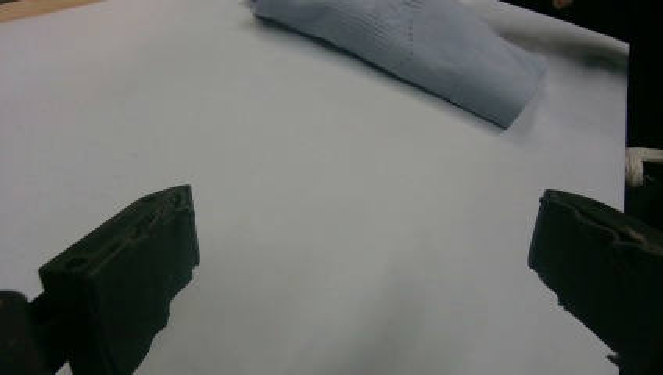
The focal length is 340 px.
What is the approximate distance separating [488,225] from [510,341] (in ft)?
0.228

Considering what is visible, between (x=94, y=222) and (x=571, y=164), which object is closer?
(x=94, y=222)

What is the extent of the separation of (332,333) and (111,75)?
0.254 m

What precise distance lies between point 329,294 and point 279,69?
0.695 ft

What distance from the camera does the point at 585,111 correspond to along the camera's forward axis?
12.64 inches

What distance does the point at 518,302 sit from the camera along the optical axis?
0.558 ft

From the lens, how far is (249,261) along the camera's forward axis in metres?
0.168

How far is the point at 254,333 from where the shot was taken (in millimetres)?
144

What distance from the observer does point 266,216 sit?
18.9 centimetres

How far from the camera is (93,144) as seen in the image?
0.685 ft

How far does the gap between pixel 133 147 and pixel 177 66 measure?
103 millimetres

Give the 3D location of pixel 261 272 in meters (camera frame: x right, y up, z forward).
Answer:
(-0.033, -0.042, 0.165)

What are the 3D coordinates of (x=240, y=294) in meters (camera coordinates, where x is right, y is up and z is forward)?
(-0.041, -0.050, 0.156)

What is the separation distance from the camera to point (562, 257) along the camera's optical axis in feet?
0.249

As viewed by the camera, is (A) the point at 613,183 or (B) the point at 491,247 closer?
(B) the point at 491,247

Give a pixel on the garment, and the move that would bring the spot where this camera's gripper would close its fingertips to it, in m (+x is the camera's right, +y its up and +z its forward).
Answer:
(422,47), offset (0.069, 0.126, 0.177)

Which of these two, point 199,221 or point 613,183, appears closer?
point 199,221

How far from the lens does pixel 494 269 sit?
0.182m
